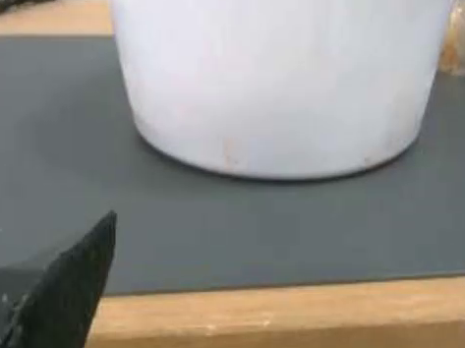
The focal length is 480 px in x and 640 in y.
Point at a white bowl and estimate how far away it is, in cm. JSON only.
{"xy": [281, 36], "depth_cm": 21.4}
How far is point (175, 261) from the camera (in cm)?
20.1
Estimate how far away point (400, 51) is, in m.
0.24
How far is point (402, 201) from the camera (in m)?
0.24
